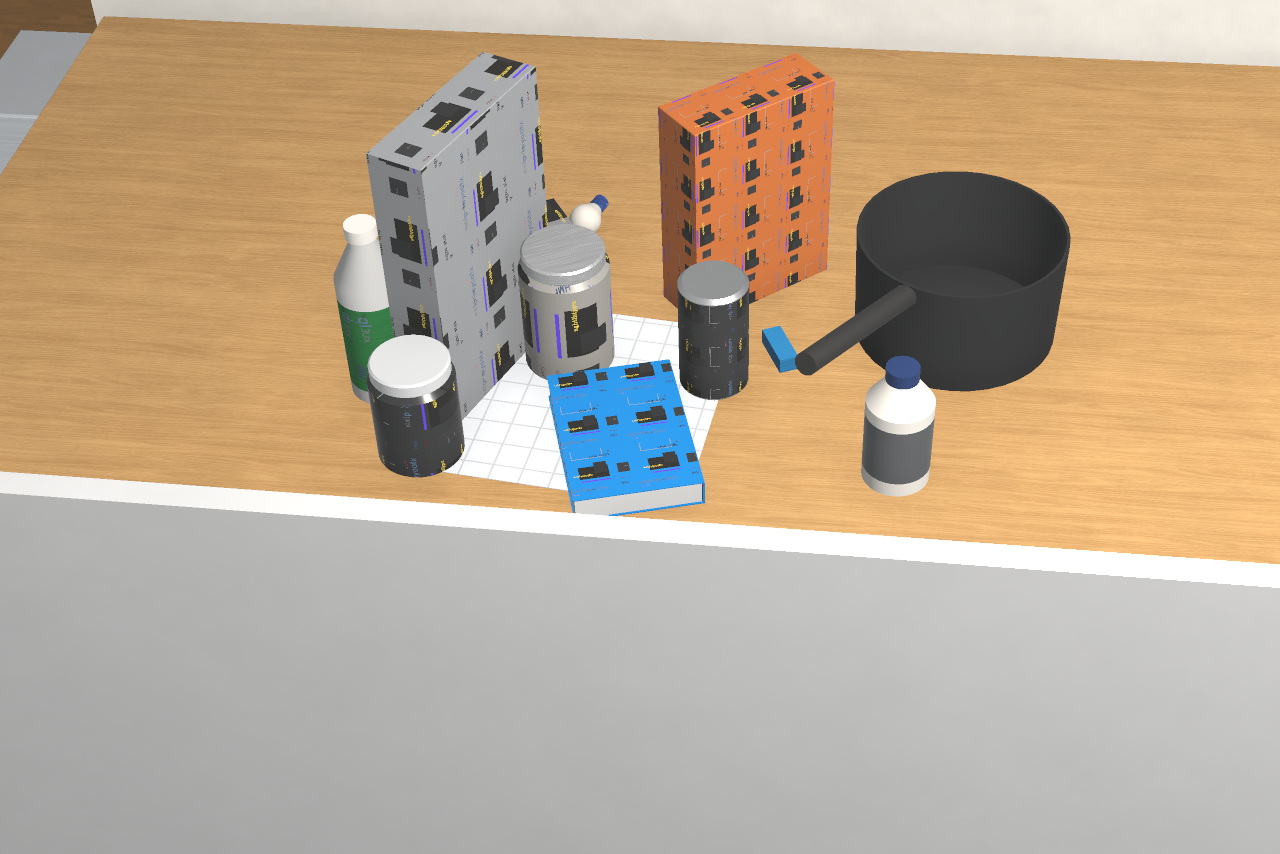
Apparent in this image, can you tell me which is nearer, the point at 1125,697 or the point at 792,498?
the point at 1125,697

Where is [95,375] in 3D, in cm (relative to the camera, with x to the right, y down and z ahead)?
(-53.2, -5.0, 190.8)

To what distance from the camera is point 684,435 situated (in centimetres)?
177.7

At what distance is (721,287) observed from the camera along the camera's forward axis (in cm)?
178.1

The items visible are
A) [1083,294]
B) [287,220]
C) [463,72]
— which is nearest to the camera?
[463,72]

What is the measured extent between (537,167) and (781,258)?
279 mm

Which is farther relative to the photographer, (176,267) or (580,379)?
(176,267)

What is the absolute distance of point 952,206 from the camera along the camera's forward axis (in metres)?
1.940

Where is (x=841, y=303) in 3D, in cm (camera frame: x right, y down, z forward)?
(20.2, -12.4, 195.3)

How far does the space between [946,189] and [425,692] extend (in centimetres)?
83.0

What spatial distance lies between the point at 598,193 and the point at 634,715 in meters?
0.874

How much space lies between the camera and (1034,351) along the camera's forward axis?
1.848m

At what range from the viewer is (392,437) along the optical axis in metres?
1.749

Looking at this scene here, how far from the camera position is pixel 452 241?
171.8cm

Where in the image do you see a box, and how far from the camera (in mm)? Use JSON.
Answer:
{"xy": [463, 217], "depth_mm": 1722}

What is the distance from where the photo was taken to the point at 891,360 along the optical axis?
5.550 feet

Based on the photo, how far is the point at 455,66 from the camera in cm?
230.6

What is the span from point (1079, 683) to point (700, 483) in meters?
0.524
